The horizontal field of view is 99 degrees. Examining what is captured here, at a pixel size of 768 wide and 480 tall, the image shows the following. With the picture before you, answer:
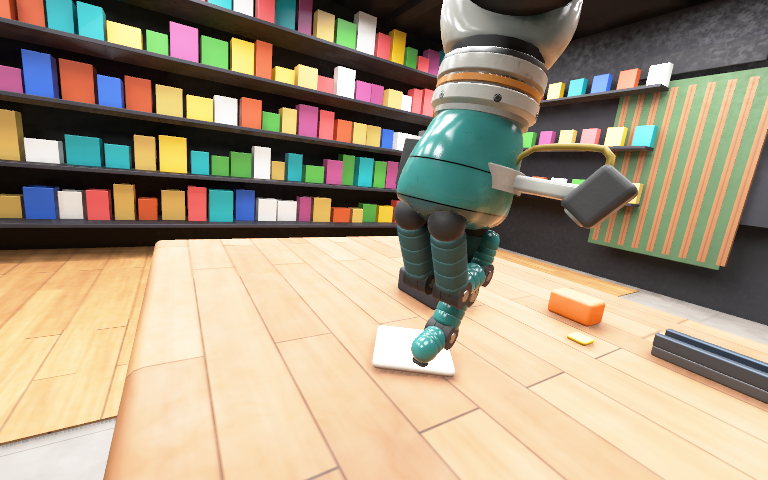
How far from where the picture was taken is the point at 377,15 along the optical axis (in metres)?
4.315

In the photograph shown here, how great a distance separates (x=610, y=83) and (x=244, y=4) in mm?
4060

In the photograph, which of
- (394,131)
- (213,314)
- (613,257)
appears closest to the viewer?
(213,314)

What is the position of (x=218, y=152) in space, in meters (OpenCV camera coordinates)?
(-1.864, -0.986, 3.705)

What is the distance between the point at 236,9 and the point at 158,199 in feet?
6.824

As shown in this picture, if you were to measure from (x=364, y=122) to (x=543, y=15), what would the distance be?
464.6 cm

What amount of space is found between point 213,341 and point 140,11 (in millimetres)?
4110

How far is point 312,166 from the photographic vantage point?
3.904 m

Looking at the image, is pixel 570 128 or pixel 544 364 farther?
pixel 570 128

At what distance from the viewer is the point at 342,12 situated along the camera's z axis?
4076 millimetres

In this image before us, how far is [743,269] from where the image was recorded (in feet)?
10.481

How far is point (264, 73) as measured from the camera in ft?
11.388

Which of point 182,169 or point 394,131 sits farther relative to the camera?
point 394,131

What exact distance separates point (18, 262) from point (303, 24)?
3440mm

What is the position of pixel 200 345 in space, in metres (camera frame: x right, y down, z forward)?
(-0.226, 0.130, 0.406)

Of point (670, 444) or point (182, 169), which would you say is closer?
point (670, 444)

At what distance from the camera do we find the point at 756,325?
3047 millimetres

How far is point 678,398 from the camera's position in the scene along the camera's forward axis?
1.299 ft

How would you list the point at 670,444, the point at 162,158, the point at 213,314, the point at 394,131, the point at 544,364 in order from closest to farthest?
the point at 670,444 → the point at 544,364 → the point at 213,314 → the point at 162,158 → the point at 394,131

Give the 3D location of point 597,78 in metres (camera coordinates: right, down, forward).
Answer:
(2.500, -1.891, 3.851)

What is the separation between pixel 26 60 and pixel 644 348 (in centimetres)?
407.6

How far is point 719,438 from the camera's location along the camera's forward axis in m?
0.334

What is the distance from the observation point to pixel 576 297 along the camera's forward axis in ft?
1.955
